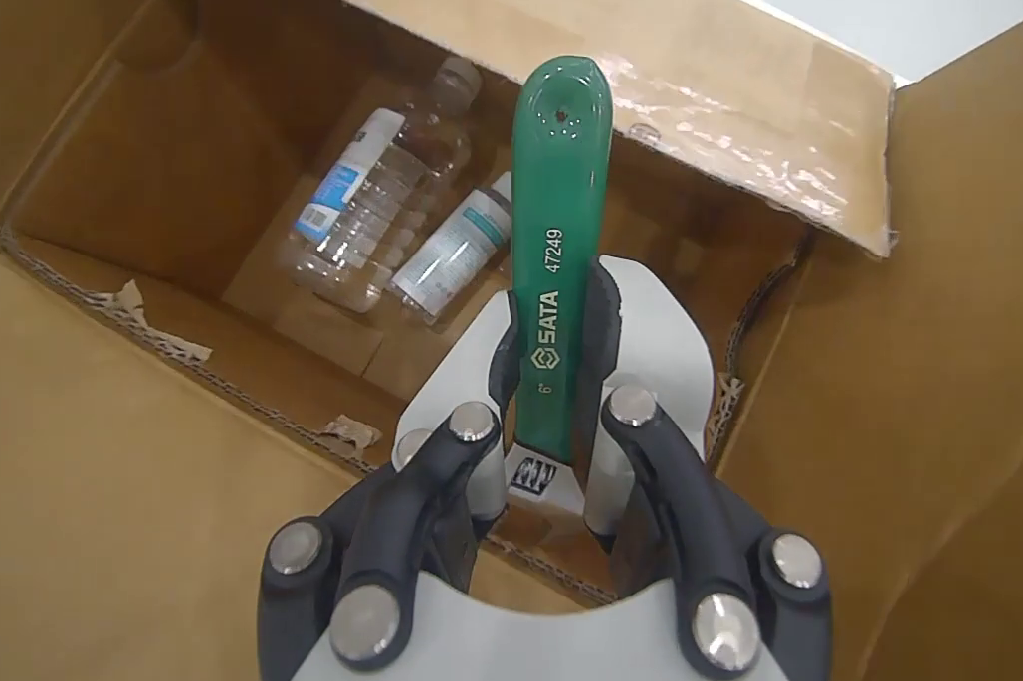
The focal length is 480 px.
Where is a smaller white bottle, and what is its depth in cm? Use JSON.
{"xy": [455, 247], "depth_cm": 29.8}
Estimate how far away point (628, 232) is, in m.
0.360
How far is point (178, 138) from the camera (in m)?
0.241
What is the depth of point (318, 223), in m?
0.264
